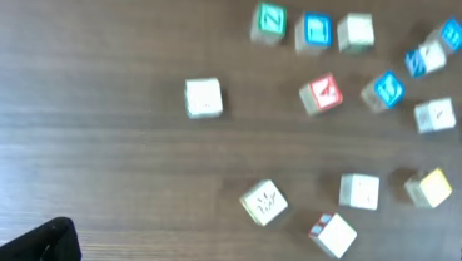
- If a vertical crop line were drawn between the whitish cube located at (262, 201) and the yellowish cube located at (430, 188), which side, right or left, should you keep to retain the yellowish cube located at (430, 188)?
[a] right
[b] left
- [a]
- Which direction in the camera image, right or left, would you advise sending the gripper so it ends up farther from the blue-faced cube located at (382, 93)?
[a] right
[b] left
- [b]
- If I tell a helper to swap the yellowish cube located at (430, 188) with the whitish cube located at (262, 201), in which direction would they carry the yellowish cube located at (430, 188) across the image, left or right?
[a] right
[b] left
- [b]
